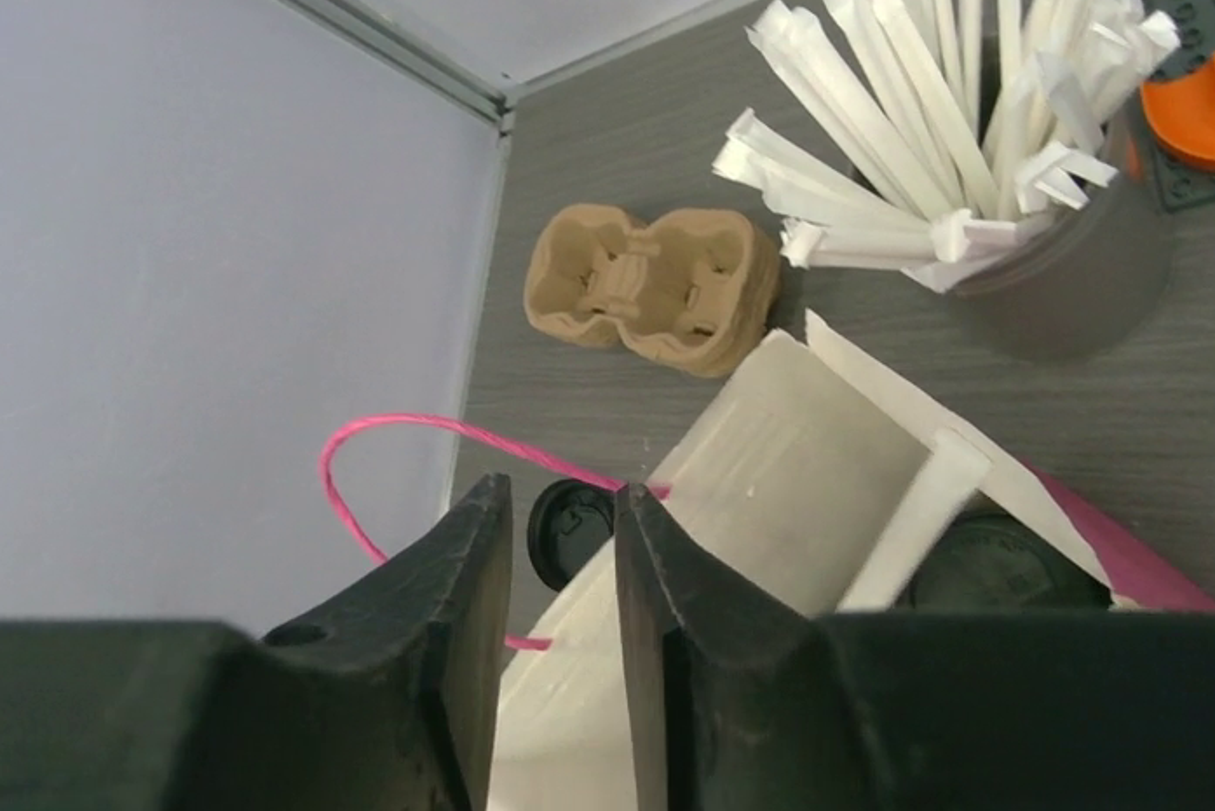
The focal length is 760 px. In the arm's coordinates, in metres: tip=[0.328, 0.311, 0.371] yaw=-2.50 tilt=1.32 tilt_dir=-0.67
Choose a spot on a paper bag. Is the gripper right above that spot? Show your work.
Paper bag: at (823, 470)
Where the gripper would land: (975, 591)
Gap right in the picture ≈ -0.017 m
Gap up in the picture ≈ 0.038 m
Picture right, in the arm's axes = (cos(yaw), sin(yaw)) = (cos(-2.50), sin(-2.50)) = (-0.801, -0.598)
Picture up, in the arm's axes = (-sin(yaw), cos(yaw)) = (0.598, -0.801)
Move = gap right × picture right + gap up × picture up = -0.017 × (-0.801, -0.598) + 0.038 × (0.598, -0.801) = (0.036, -0.020) m
Goal = tip + move = (0.328, 0.311) + (0.036, -0.020) = (0.364, 0.291) m
Length of the move = √(0.036² + (-0.020)²) = 0.041 m
Lined up (within 0.02 m)? 0.041 ≥ 0.02, so no
